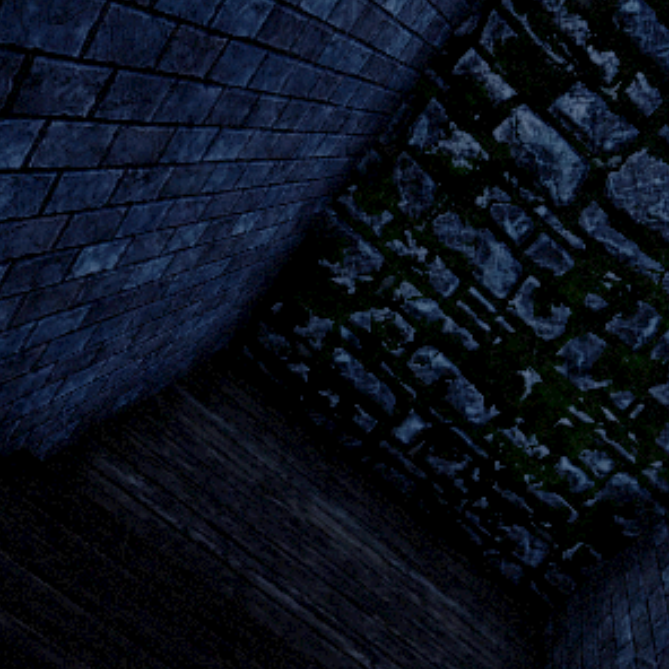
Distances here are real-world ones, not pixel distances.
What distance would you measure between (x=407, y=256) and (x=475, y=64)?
1.51 m

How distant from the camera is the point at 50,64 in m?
2.25

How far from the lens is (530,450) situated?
632 cm

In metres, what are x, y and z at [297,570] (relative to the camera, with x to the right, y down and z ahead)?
(-0.26, 1.70, 5.12)

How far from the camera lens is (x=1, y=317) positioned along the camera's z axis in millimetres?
2991

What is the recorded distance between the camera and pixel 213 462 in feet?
18.4

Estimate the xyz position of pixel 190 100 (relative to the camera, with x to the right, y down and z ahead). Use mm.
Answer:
(-485, -823, 3050)

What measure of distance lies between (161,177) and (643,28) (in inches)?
154

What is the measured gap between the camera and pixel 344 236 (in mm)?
6384

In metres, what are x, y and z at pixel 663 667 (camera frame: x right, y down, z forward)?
(2.27, 2.31, 4.41)

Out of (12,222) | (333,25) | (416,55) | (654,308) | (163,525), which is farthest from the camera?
(654,308)

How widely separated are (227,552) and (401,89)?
3.50 metres

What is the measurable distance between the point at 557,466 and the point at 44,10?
17.5ft

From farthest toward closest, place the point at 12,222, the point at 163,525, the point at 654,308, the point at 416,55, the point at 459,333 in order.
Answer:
the point at 459,333
the point at 654,308
the point at 416,55
the point at 163,525
the point at 12,222

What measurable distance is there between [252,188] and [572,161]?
2.69 metres

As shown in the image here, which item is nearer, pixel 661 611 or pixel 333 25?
pixel 333 25

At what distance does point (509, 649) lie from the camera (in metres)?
5.81

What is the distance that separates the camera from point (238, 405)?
6.43m

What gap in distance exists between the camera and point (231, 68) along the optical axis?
315cm

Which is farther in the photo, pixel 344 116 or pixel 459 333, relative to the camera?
pixel 459 333

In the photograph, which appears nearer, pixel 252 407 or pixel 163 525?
pixel 163 525

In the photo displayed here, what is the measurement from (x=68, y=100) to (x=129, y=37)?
0.26 m

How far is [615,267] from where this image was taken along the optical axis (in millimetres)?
5758
